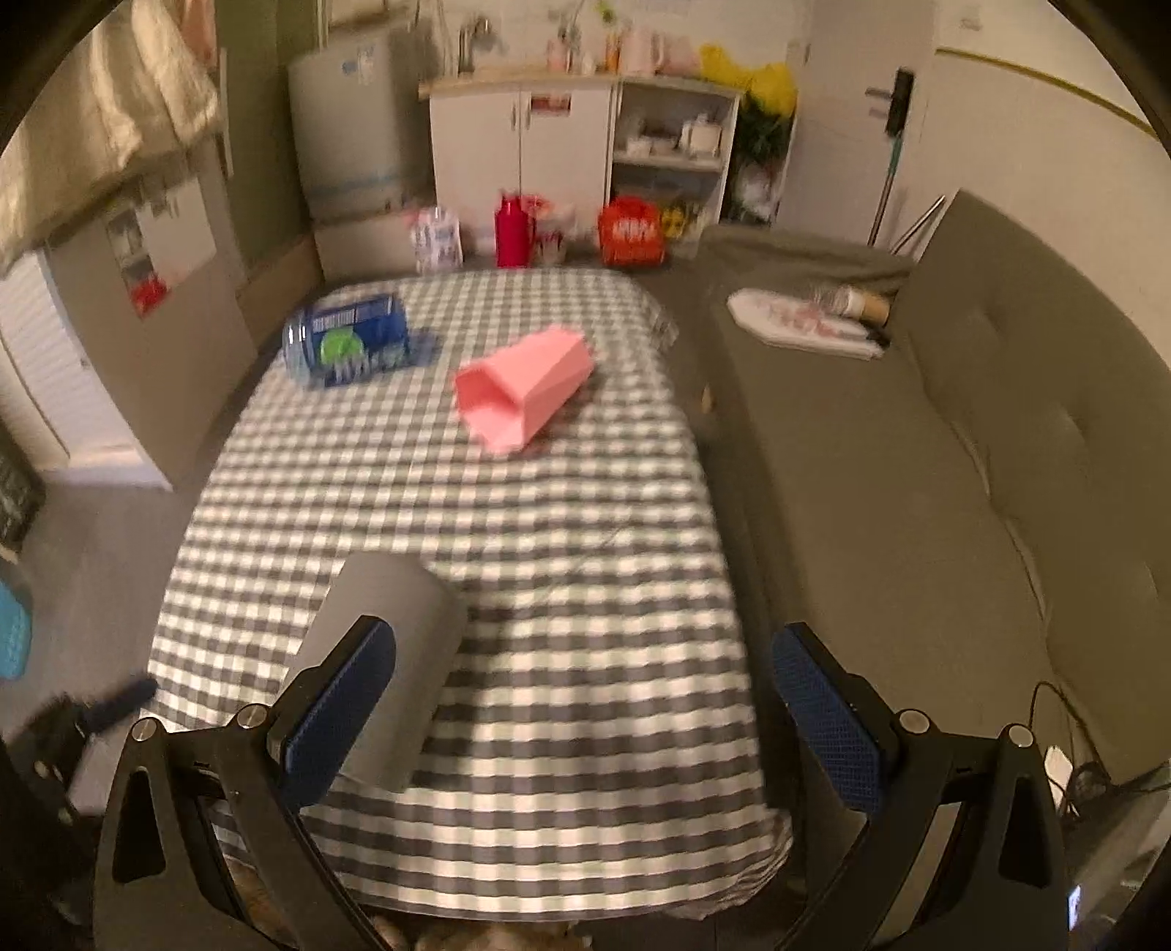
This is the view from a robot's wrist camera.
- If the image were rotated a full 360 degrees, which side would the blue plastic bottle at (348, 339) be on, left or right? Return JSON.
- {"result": "left"}
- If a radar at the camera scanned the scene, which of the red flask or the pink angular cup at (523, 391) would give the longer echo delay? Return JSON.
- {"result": "the red flask"}
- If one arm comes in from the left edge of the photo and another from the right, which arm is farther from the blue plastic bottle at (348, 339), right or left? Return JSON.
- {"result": "right"}
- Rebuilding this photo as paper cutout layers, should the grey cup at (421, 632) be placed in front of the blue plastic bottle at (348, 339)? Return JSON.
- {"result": "yes"}
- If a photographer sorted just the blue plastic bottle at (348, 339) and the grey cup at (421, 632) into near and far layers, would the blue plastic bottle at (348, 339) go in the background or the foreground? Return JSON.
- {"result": "the background"}
